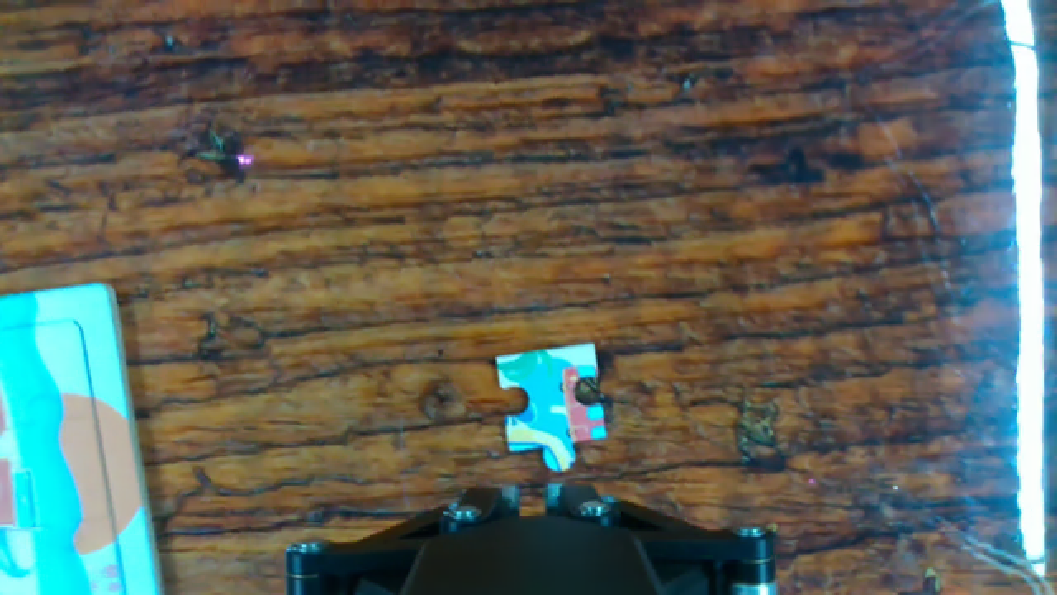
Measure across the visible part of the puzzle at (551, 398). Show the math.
True size ≈ 5.1 cm
Endpoints: (545, 351), (561, 470)
Apparent size = √((561 − 545)² + (470 − 351)²) = 120 px
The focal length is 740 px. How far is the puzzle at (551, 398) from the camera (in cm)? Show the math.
Distance = focal length × true size ÷ apparent size = 740 × 5.1 ÷ 120 = 31.4 cm
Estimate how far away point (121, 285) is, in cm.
30.7
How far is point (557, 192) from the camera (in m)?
0.310
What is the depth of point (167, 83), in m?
0.303
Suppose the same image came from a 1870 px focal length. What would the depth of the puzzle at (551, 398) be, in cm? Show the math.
Distance = focal length × true size ÷ apparent size = 1870 × 5.1 ÷ 120 = 79.5 cm
